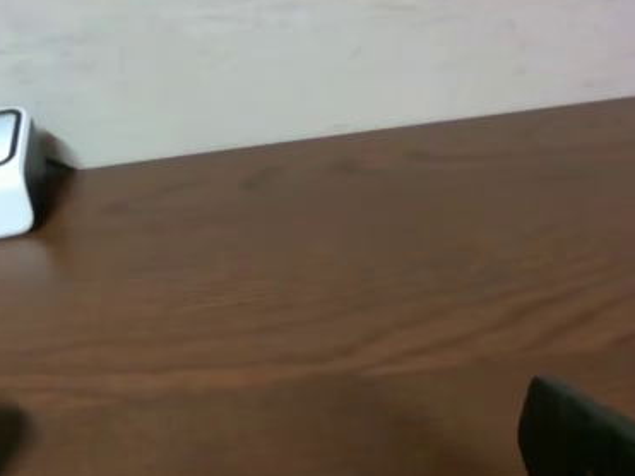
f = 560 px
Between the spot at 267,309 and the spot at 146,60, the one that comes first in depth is the spot at 267,309.
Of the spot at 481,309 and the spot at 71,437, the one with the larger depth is the spot at 481,309.
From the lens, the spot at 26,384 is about 322 mm away.
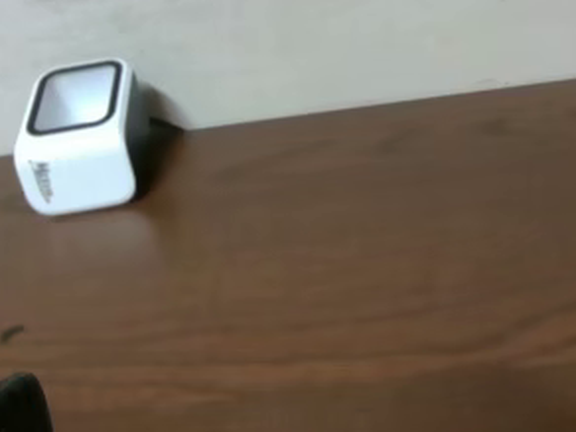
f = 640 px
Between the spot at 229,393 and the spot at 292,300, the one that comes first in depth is the spot at 229,393.
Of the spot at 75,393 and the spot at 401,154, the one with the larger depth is the spot at 401,154.
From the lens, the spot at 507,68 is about 560 mm away.
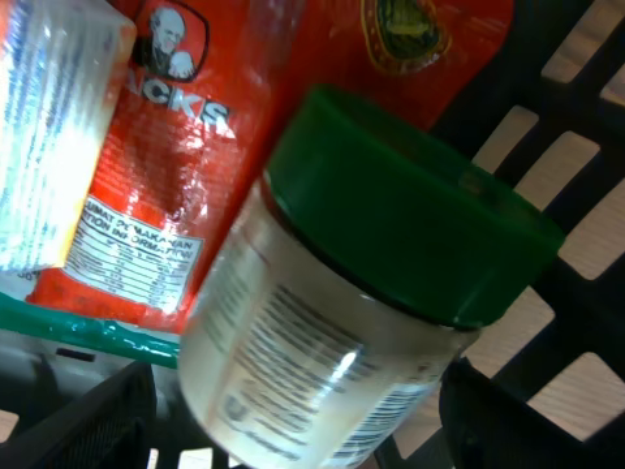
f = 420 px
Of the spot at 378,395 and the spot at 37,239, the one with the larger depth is the spot at 37,239.
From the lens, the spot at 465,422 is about 83 mm away.
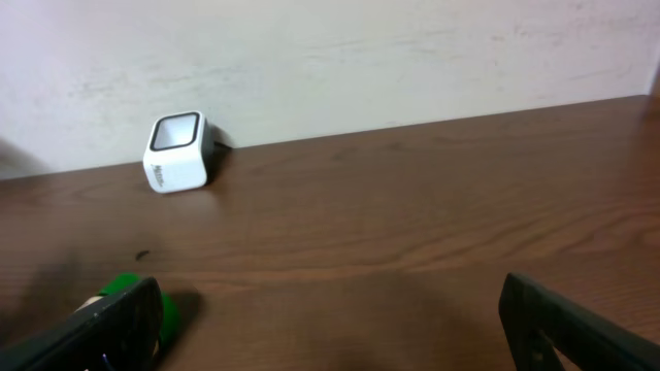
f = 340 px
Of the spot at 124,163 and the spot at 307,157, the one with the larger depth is the spot at 124,163.
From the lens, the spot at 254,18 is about 507 mm away.
